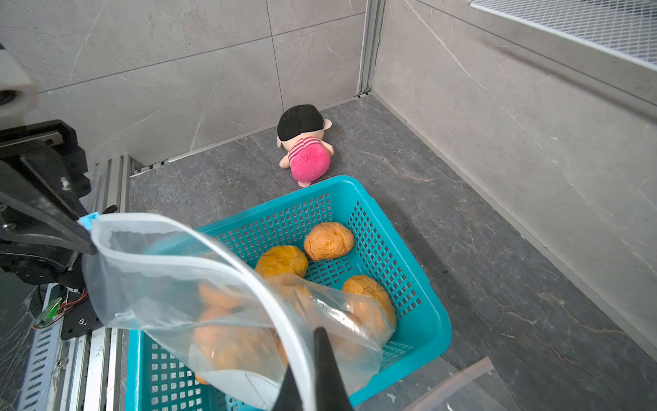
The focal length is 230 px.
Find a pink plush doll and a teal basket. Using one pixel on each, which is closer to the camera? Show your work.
Pink plush doll: pixel (302, 124), depth ≈ 51.7 cm
Teal basket: pixel (279, 221), depth ≈ 38.4 cm
Comparison: 38.4 < 51.7
Closer: teal basket
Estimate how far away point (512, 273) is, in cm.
39.0
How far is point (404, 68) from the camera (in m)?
0.596
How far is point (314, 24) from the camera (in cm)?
58.4
